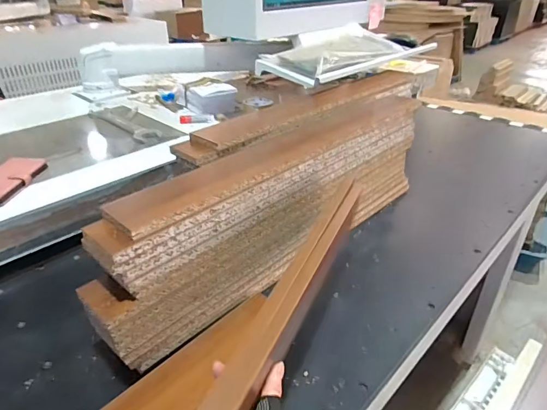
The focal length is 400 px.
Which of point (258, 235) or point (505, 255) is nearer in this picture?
point (258, 235)

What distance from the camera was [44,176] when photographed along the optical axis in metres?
0.79

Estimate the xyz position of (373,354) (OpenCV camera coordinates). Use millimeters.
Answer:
(145, 216, 575)

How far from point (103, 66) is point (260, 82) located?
51.0cm

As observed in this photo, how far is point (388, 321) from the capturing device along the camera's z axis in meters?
0.63

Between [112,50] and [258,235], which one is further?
[112,50]

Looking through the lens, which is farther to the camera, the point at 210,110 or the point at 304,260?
the point at 210,110

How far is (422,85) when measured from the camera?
5.418 ft

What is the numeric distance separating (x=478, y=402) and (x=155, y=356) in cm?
67.0

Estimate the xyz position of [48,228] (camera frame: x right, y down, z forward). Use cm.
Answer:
(-40.8, 4.2, 72.1)

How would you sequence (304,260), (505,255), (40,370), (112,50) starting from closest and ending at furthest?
(304,260), (40,370), (112,50), (505,255)

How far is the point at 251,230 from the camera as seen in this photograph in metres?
0.61

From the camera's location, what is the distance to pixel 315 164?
687 millimetres

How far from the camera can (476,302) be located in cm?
151.7

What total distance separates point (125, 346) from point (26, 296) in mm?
293

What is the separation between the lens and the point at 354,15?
1382 millimetres

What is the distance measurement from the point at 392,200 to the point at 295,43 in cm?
55.9

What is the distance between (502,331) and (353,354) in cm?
164.0

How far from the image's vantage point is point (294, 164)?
648mm

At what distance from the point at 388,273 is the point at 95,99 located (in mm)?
1035

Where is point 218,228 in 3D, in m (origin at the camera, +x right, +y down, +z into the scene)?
(-0.078, 0.034, 0.561)

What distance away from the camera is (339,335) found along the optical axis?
60.2cm

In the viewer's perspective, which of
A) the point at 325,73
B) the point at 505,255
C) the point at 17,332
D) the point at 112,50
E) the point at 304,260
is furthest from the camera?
the point at 505,255
